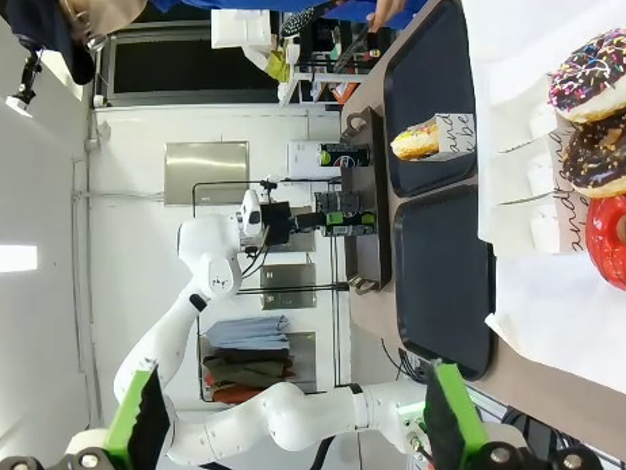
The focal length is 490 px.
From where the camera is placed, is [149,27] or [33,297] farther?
[149,27]

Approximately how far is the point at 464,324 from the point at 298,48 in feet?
6.98

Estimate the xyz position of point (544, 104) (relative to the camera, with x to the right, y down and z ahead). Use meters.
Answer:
(0.217, -0.121, 0.418)

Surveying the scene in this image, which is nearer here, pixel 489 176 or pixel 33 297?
pixel 489 176

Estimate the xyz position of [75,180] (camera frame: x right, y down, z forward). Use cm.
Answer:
(-206.3, -48.3, 395.0)

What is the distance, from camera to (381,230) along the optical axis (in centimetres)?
90.5

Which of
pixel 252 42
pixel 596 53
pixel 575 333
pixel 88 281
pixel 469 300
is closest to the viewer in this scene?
pixel 596 53

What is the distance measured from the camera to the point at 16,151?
2894mm

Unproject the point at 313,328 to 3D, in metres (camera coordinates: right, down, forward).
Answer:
(0.012, 0.871, 4.556)

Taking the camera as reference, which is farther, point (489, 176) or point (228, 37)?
point (228, 37)

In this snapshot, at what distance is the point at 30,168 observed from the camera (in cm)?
309.8

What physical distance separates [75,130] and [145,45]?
1.14 meters

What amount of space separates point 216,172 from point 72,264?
60.42 inches

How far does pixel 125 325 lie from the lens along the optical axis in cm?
425.2

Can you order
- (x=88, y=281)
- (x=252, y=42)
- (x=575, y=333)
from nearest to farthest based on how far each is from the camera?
(x=575, y=333)
(x=252, y=42)
(x=88, y=281)

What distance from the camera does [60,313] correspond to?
11.407 feet

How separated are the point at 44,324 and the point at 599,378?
3.60m

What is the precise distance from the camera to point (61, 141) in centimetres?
366.0

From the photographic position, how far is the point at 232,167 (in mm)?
4467

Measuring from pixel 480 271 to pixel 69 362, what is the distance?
3.79m

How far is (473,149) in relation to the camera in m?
0.59

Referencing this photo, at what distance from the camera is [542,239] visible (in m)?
0.41

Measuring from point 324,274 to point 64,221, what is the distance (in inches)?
92.29
